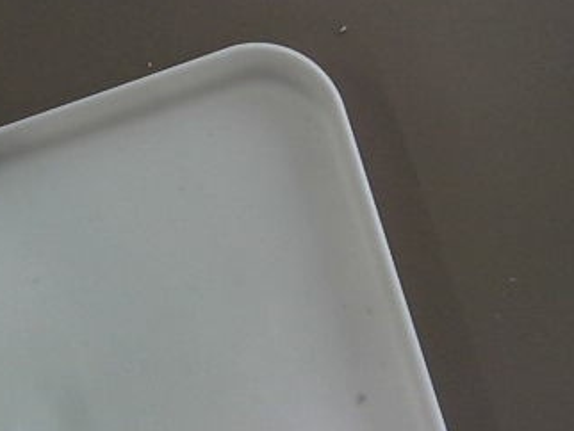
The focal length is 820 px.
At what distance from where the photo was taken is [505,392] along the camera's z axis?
0.295 metres

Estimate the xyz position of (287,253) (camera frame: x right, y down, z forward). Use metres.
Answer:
(0.000, 0.014, 0.307)

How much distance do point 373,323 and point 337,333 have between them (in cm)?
1.4

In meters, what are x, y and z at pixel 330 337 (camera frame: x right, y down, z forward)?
(0.016, 0.044, 0.304)

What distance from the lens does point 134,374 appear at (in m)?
0.316

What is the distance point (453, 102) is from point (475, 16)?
0.108ft

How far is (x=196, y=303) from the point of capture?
312 millimetres

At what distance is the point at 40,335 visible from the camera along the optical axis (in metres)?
0.321

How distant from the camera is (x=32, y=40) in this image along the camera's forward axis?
0.325 metres

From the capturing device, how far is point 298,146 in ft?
1.006

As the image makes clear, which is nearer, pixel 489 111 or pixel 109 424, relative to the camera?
pixel 489 111

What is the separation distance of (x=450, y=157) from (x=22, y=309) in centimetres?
17.2

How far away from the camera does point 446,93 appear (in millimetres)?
299

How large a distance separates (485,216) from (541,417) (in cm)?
7.1

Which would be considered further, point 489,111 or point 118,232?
point 118,232

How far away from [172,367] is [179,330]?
1.4 cm

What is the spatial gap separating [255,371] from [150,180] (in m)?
0.081

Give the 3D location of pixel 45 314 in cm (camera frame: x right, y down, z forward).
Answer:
(-9.2, 3.7, 32.1)

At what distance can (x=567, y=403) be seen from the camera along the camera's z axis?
292mm

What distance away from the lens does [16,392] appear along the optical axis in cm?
32.3
